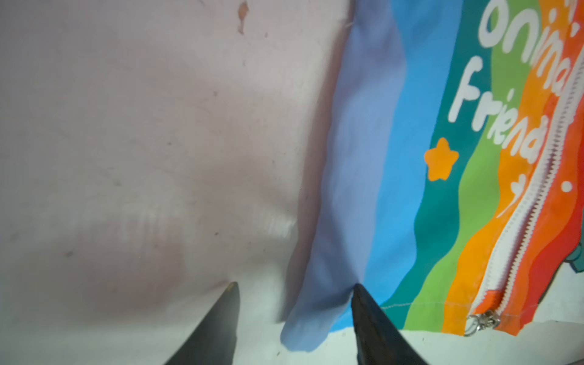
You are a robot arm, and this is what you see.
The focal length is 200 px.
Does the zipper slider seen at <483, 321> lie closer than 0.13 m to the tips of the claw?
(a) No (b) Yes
a
